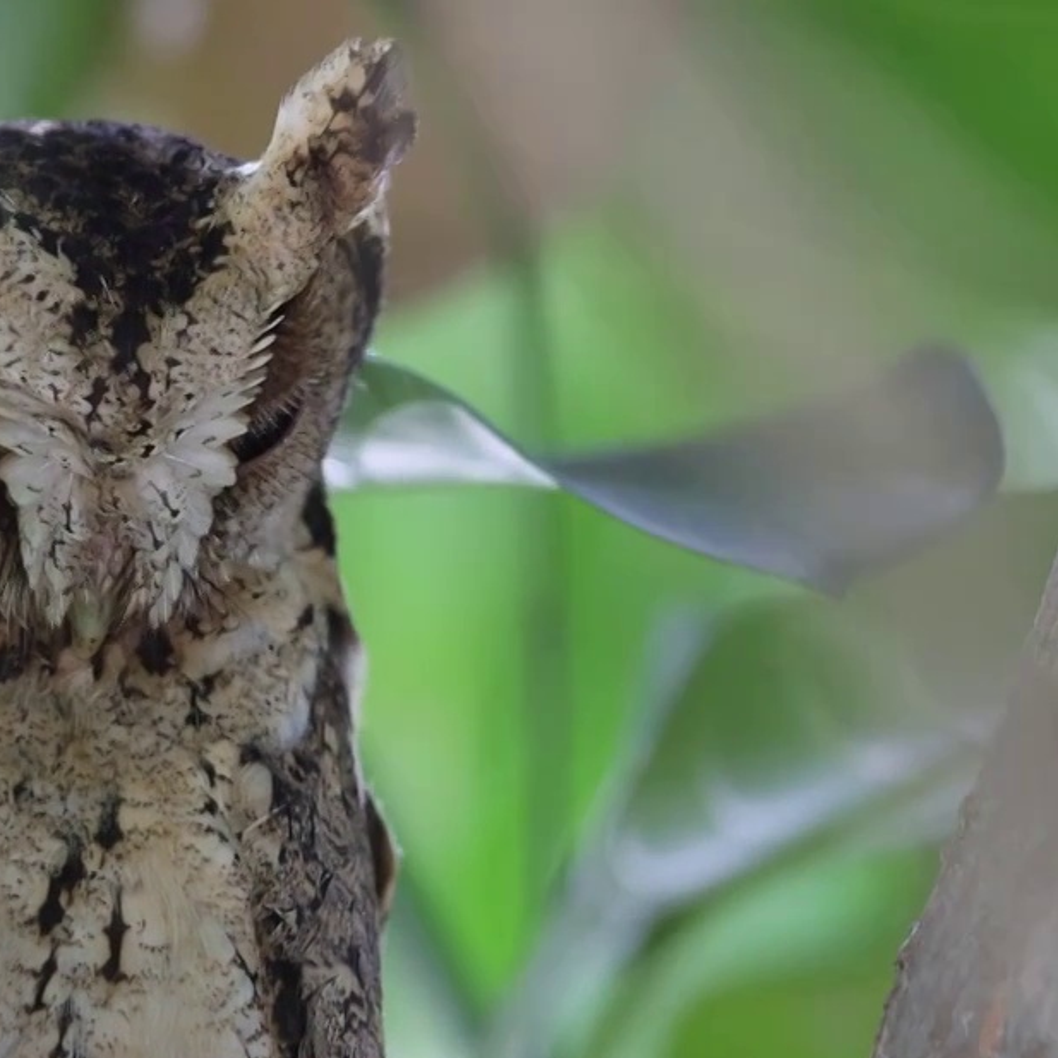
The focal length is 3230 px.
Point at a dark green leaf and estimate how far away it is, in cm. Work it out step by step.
Location: (727, 475)
Edge pixels: (335, 451), (998, 480)
Apparent size = sqrt((998 - 335)**2 + (480 - 451)**2) = 664 px
Actual size ~ 7.1 cm
Distance = focal length * actual size / apparent size = 3230 * 7.1 / 664 = 34.5 cm
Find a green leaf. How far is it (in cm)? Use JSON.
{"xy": [755, 786], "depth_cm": 42.5}
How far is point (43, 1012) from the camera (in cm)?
33.7
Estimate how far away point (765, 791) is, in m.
0.426
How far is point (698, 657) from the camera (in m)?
0.427
